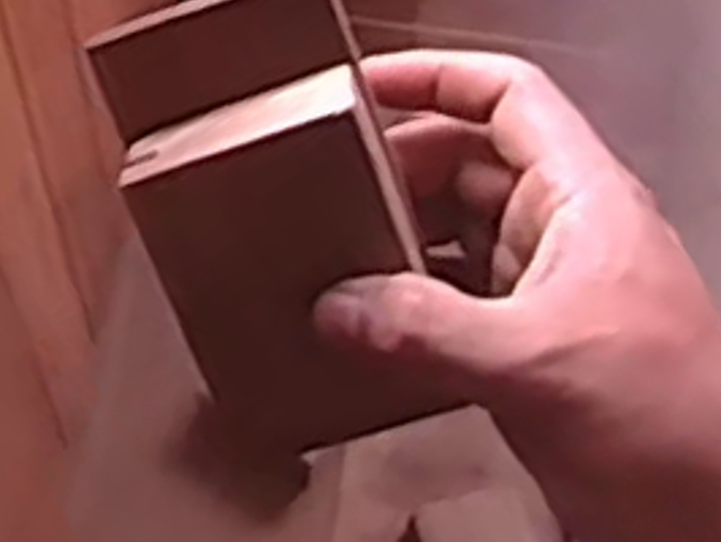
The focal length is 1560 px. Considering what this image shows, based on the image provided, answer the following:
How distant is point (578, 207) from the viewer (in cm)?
38.8

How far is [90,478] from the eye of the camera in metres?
0.863

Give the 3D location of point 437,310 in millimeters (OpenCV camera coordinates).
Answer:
(18, 9, 368)

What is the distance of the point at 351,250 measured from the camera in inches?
15.04

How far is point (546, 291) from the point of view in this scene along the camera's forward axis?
0.374 m

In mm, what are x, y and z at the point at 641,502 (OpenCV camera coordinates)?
(65, 54, 374)

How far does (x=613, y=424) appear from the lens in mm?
365

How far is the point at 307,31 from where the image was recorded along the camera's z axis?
0.398 m

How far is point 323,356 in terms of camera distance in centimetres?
39.0

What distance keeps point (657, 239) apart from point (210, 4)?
12.6cm

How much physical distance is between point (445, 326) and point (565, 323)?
27mm

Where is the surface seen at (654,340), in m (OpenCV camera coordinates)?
(0.067, 0.016, 0.368)

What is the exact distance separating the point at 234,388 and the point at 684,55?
763mm

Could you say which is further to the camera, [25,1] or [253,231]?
[25,1]

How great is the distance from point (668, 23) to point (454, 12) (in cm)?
14.7

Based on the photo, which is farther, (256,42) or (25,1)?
(25,1)

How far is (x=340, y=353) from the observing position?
38.9 cm

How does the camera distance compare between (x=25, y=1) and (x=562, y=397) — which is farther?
(x=25, y=1)

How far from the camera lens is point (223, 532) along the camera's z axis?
2.904ft
